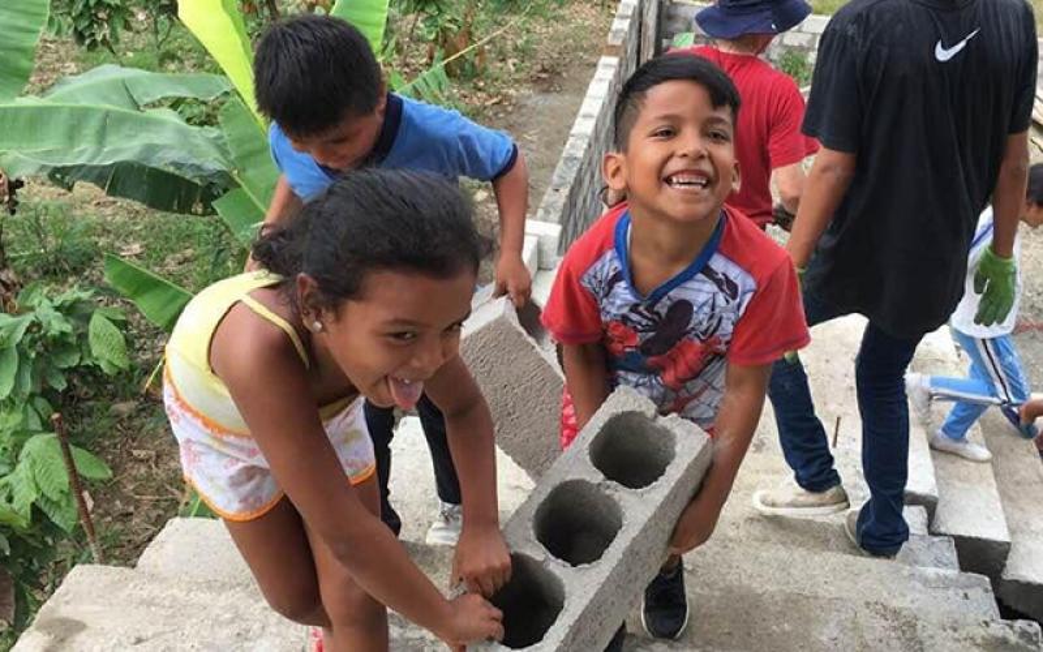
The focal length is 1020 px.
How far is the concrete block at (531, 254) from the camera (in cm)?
508.2
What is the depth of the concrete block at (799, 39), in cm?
956.2
